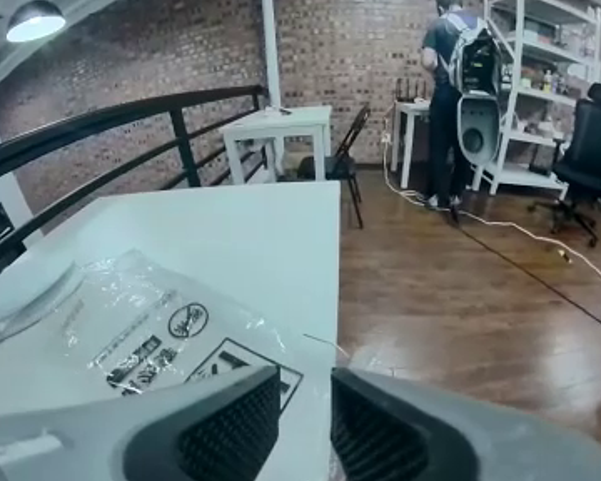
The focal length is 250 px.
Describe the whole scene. A gripper reaches over a white surface in a room with a brick wall and a brown wood-look floor. Printed plastic packaging lies on the surface, beside a dark metal railing. In the background, a person wearing a backpack-like device stands with their back to the camera near white shelves, with chairs, small tables and cables around the room.
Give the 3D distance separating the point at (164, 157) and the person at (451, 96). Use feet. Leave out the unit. 10.4
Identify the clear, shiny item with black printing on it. It is a transparent plastic bag or wrapper with black printed text and symbols.
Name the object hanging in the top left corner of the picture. a ceiling lamp
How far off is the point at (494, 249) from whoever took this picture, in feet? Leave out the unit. 4.6
